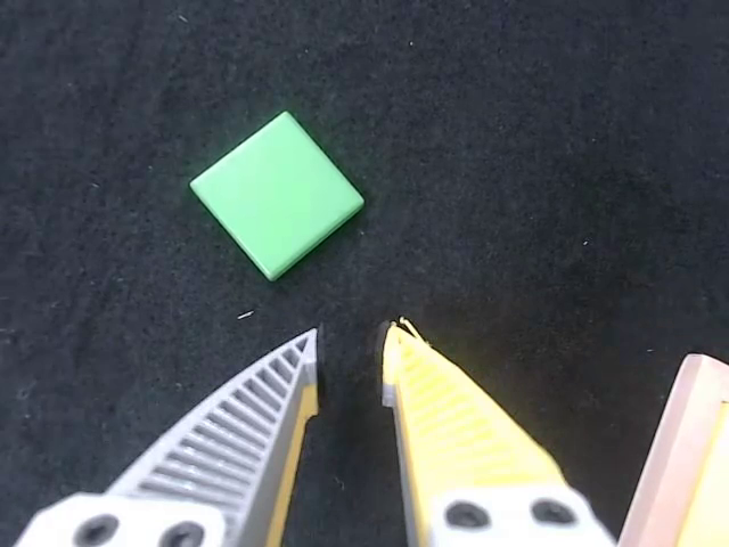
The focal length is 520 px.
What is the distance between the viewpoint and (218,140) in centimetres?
14.8

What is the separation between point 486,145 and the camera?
15.5cm

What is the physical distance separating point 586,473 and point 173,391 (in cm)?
11.6

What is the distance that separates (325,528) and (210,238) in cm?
8.4

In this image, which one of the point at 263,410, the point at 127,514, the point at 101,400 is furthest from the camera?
the point at 101,400

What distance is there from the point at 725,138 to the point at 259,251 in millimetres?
149

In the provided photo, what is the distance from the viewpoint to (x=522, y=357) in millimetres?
148

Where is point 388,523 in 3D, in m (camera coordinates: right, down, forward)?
(0.010, 0.069, 0.139)

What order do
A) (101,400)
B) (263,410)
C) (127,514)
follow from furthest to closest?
(101,400) > (263,410) > (127,514)

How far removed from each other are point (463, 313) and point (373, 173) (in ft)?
0.16

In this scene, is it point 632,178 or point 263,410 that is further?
point 632,178

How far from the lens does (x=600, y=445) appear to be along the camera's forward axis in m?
0.15

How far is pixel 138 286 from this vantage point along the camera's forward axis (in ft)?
0.46

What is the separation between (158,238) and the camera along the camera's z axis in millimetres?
143

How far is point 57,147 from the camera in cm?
14.3

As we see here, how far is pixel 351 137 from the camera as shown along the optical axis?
0.497 feet

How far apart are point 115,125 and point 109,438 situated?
85mm

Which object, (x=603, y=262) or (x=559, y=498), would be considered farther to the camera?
(x=603, y=262)

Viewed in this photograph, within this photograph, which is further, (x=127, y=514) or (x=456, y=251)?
(x=456, y=251)

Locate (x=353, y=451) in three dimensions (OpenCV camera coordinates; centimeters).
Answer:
(0.0, 5.0, 14.1)

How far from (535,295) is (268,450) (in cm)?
9.4

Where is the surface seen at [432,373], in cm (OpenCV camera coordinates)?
(1.8, 2.4, 11.5)

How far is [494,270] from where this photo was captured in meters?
0.15
